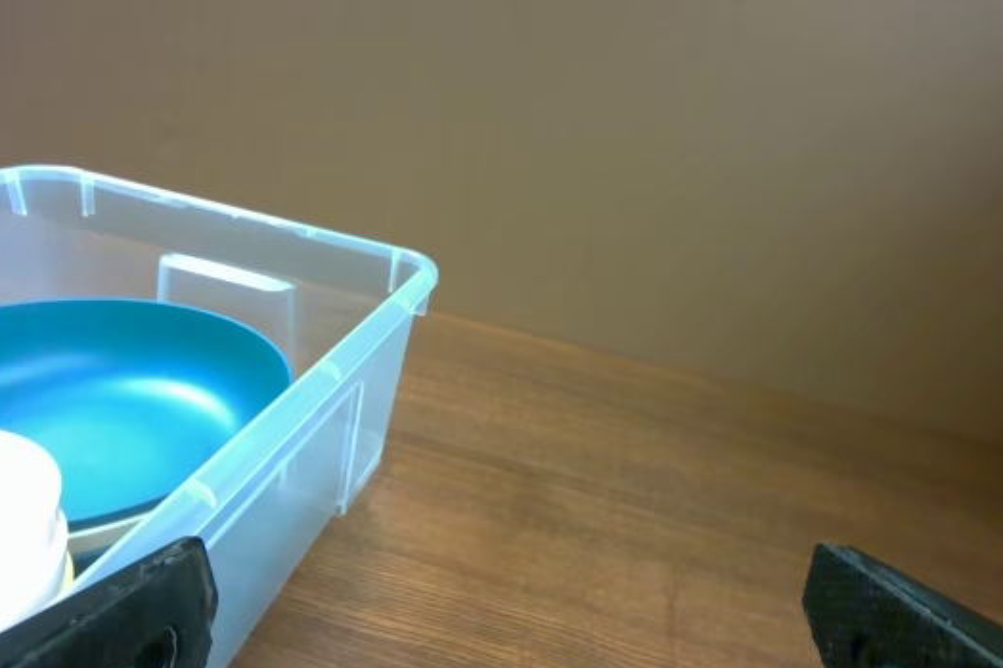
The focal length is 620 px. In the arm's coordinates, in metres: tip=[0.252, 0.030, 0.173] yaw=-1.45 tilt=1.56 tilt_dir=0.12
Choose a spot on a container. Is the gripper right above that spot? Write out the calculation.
Container: at (334, 391)
Going straight down, the gripper lands: below the image
Offset right in the image: about -0.065 m
Offset up in the image: about 0.142 m
Image right, in the arm's axes = (cos(yaw), sin(yaw)) = (cos(-1.45), sin(-1.45)) = (0.121, -0.993)
Image up, in the arm's axes = (-sin(yaw), cos(yaw)) = (0.993, 0.121)
Move = offset right * image right + offset up * image up = -0.065 * (0.121, -0.993) + 0.142 * (0.993, 0.121) = (0.133, 0.082) m
Goal = tip + move = (0.252, 0.030) + (0.133, 0.082) = (0.385, 0.112) m
Distance to move = sqrt(0.133^2 + 0.082^2) = 0.156 m
Lined up (within 0.02 m)? 0.156 >= 0.02, so no
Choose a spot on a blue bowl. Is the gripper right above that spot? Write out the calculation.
Blue bowl: at (92, 400)
Going straight down, the gripper lands: below the image
Offset right in the image: about -0.228 m
Offset up in the image: about 0.237 m
Image right, in the arm's axes = (cos(yaw), sin(yaw)) = (cos(-1.45), sin(-1.45)) = (0.121, -0.993)
Image up, in the arm's axes = (-sin(yaw), cos(yaw)) = (0.993, 0.121)
Move = offset right * image right + offset up * image up = -0.228 * (0.121, -0.993) + 0.237 * (0.993, 0.121) = (0.208, 0.255) m
Goal = tip + move = (0.252, 0.030) + (0.208, 0.255) = (0.460, 0.285) m
Distance to move = sqrt(0.208^2 + 0.255^2) = 0.329 m
Lined up (within 0.02 m)? 0.329 >= 0.02, so no
